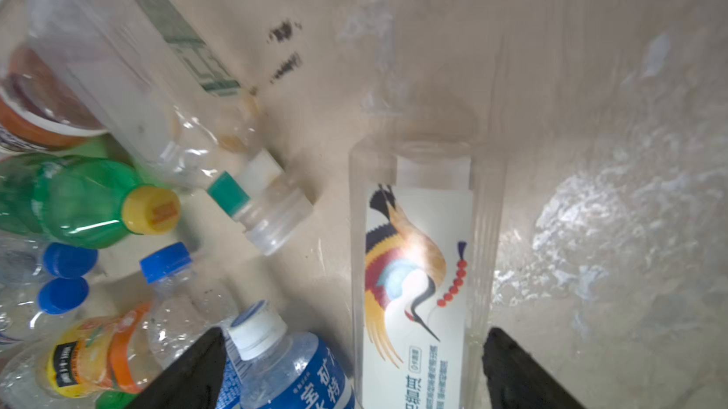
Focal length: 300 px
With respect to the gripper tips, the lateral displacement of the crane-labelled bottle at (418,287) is 0.027 m right.
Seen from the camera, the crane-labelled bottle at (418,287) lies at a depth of 0.130 m.
